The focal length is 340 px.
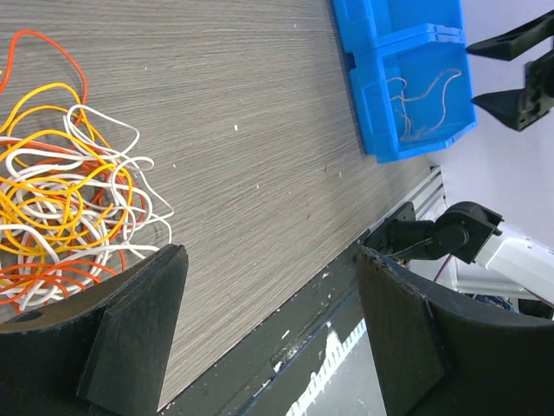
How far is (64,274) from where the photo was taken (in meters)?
0.204

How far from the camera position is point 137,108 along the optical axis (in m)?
0.257

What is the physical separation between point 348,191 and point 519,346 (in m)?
0.433

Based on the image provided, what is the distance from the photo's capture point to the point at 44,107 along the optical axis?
211mm

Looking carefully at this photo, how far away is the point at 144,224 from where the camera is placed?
25.9cm

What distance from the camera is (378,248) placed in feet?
1.685

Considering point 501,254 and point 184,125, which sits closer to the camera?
point 184,125

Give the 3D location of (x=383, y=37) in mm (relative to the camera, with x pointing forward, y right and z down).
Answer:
(434, 135, -221)

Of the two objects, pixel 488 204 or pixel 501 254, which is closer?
pixel 501 254

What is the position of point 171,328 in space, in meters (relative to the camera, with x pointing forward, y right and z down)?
(0.126, -0.040, 0.044)

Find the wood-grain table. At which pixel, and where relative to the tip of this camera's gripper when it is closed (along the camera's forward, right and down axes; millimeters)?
(260, 130), offset (206, -14, -101)

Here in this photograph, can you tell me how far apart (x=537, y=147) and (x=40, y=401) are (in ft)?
2.685

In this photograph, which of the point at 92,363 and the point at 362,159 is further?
the point at 362,159

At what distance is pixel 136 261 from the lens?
0.251m

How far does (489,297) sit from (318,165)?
25.38 inches

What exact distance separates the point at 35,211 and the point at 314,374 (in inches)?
13.16

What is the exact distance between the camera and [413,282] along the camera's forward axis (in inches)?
3.87

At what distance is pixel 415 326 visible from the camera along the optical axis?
0.286ft
